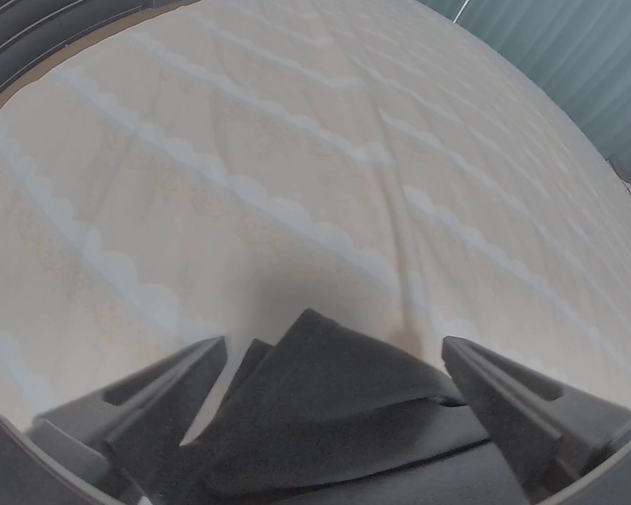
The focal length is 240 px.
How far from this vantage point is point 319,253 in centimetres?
13.1

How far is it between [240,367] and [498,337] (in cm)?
16.4

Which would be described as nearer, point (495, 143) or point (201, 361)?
point (201, 361)

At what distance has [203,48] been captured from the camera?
0.583 feet

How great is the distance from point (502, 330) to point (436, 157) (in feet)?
0.49

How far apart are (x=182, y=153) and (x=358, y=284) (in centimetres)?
13.2

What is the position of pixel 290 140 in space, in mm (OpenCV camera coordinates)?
(-18, -78, 159)

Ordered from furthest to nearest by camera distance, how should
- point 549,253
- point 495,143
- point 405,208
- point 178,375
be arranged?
point 495,143 > point 549,253 > point 405,208 > point 178,375

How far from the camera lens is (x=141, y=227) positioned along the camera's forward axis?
113 mm

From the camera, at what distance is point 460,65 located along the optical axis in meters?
0.34

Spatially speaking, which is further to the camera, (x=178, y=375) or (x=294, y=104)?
(x=294, y=104)

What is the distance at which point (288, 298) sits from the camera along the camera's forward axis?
0.12m

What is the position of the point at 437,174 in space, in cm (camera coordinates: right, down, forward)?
(10.2, -6.4, 18.1)

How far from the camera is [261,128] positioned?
0.515ft

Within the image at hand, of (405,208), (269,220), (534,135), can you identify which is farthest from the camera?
(534,135)

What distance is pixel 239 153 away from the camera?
5.69 inches

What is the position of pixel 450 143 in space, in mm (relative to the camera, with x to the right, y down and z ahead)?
(133, -106, 204)

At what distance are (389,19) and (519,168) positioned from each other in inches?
16.21

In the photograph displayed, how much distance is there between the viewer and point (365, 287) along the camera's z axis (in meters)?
0.13

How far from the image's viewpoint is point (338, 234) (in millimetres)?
139

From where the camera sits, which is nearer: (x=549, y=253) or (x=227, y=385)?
(x=227, y=385)

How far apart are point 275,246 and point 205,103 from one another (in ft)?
0.41
